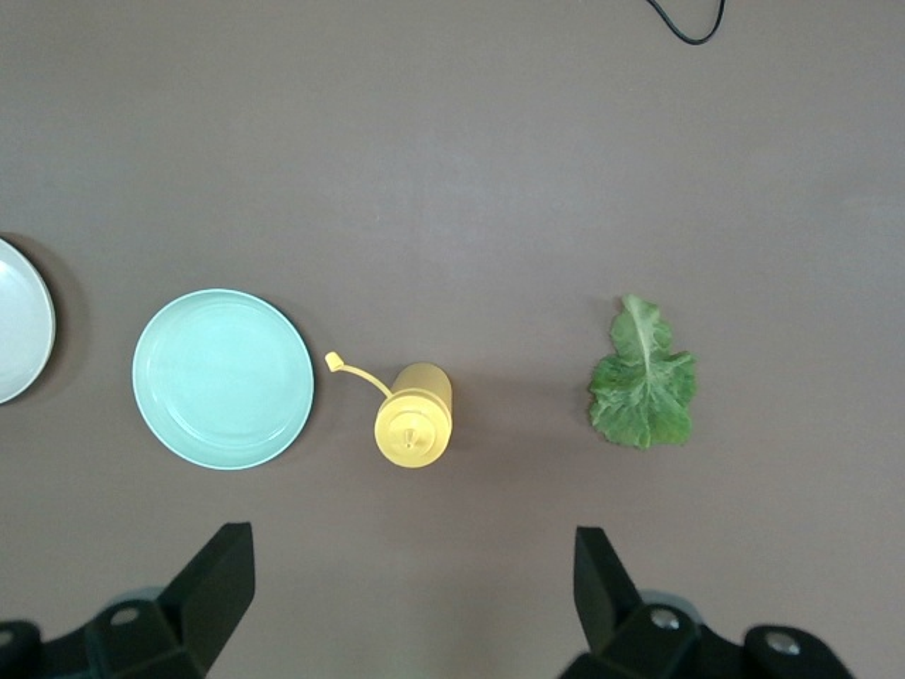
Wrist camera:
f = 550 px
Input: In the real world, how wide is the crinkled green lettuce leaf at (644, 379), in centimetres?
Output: 11.0
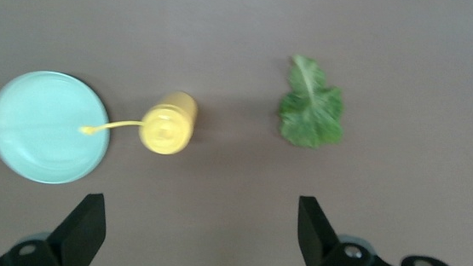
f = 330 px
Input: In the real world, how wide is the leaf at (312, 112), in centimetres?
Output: 11.1
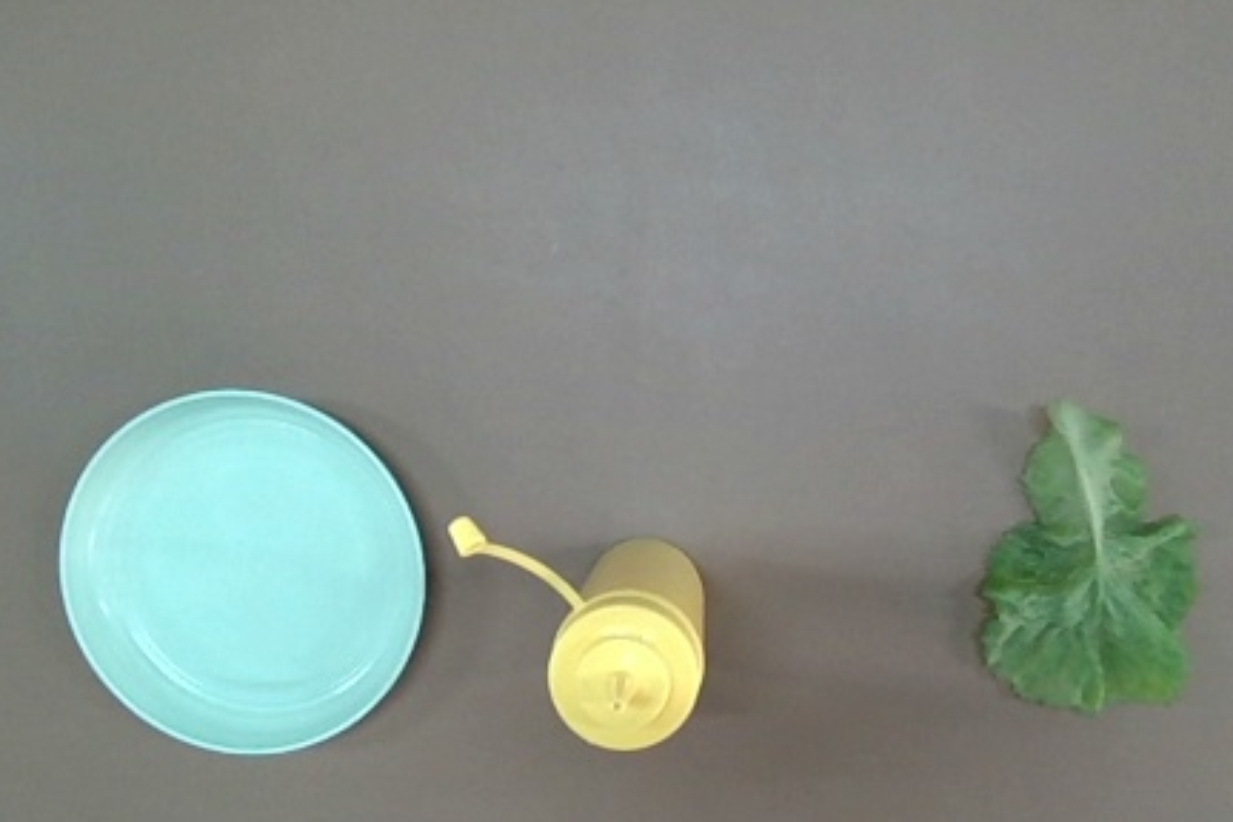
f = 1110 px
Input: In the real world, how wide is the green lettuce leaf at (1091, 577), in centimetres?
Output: 10.8
